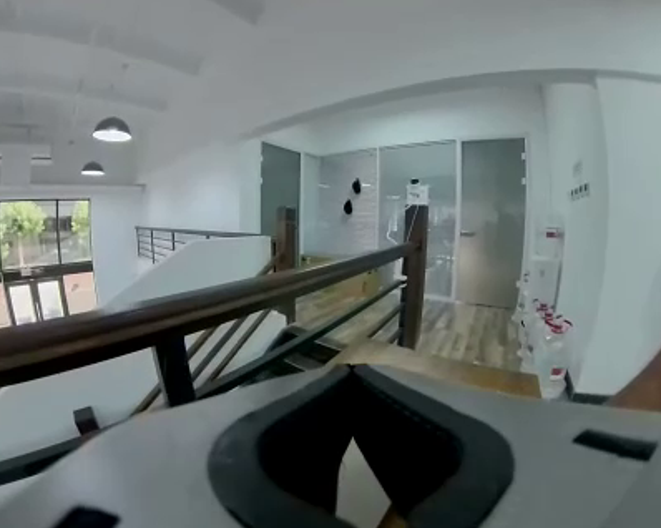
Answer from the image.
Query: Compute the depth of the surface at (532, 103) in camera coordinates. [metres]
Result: The depth is 2.47 meters.
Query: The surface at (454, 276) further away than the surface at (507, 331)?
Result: Yes.
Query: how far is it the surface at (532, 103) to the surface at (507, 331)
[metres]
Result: Just about 3.11 meters.
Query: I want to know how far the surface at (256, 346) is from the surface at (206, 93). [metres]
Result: Straight line: 3.76 meters.
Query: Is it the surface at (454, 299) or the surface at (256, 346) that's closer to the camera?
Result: It's the surface at (256, 346).
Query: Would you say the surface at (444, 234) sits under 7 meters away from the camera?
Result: Yes.
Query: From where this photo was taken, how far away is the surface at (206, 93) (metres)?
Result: Close to 3.25 meters.
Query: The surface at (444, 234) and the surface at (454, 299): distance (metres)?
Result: Looks like 1.03 meters.
